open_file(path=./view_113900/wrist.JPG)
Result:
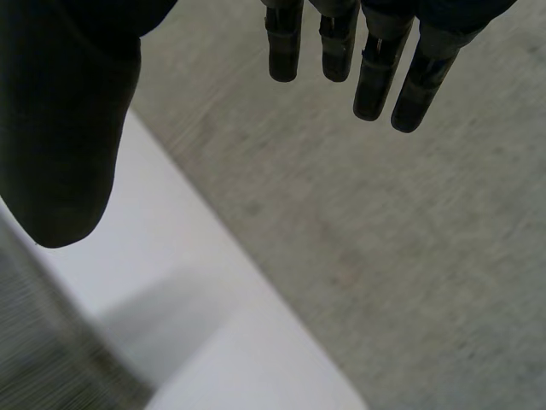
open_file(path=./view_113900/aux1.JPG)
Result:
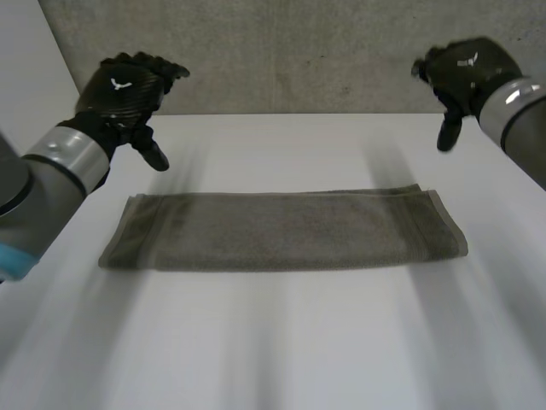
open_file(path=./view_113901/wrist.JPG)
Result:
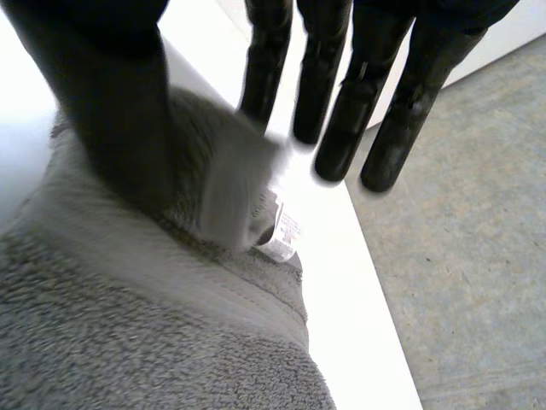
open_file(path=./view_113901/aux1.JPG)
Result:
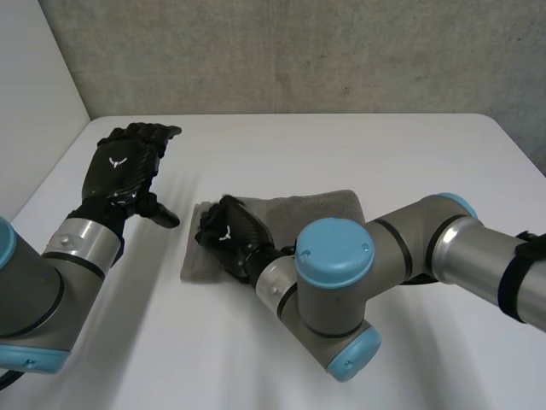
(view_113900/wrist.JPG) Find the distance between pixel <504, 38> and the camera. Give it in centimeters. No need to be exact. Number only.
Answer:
49
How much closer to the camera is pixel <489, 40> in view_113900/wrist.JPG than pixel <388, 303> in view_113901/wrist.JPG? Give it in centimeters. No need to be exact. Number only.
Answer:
13
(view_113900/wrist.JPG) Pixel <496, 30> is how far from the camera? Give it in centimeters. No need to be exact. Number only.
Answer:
49
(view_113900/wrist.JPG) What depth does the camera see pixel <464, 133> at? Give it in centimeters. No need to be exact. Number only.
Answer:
52
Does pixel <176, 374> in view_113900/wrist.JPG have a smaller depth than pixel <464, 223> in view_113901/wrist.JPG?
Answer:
yes
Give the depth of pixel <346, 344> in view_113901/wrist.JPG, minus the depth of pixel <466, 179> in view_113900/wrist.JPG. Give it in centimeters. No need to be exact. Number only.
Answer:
-15
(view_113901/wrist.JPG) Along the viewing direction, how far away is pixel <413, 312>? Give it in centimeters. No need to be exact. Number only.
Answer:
59
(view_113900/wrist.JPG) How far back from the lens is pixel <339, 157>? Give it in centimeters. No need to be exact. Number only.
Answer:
58
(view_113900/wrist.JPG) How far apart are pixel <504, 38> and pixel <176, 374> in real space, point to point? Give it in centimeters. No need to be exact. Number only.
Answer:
63
